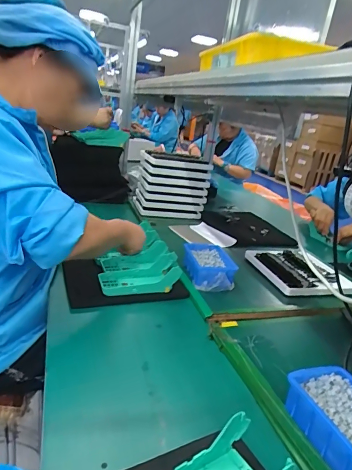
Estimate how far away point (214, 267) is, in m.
0.859
